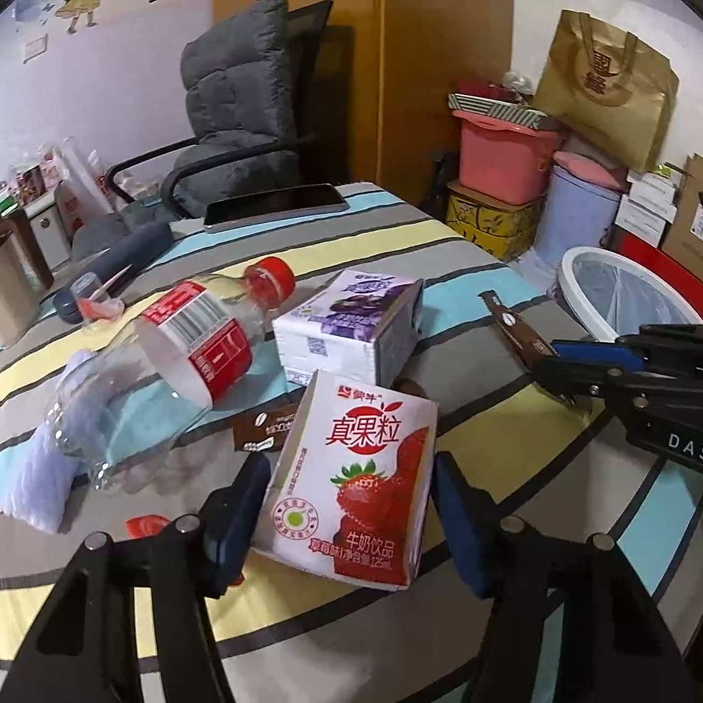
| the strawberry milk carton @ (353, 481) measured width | 0.050 meters. |
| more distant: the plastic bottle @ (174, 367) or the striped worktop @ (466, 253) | The striped worktop. |
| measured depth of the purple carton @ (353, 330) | 0.132 meters. |
